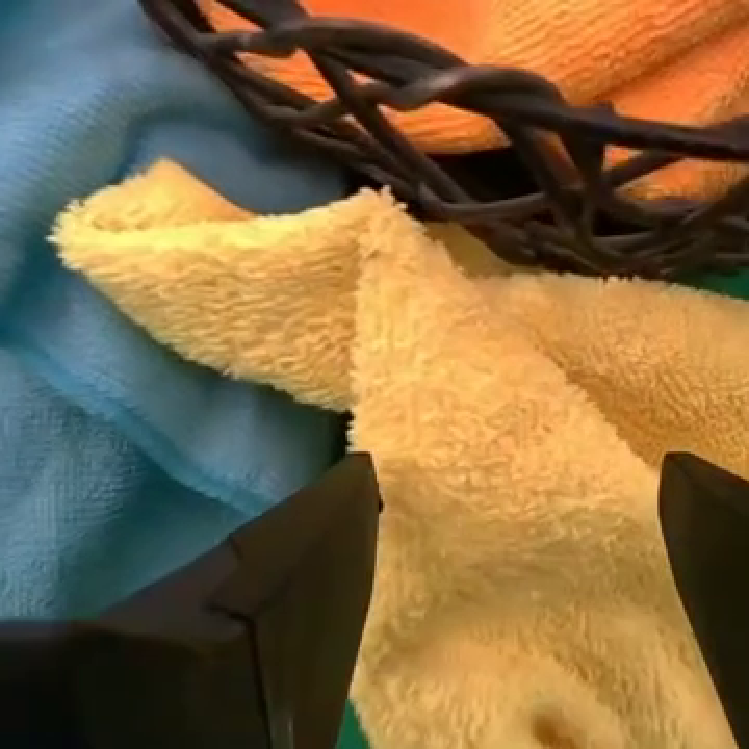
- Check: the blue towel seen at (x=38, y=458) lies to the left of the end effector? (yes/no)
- Yes.
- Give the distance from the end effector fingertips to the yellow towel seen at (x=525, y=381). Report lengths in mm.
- Approximately 24 mm.
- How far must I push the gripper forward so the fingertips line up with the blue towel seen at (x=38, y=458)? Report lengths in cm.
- Approximately 3.6 cm.
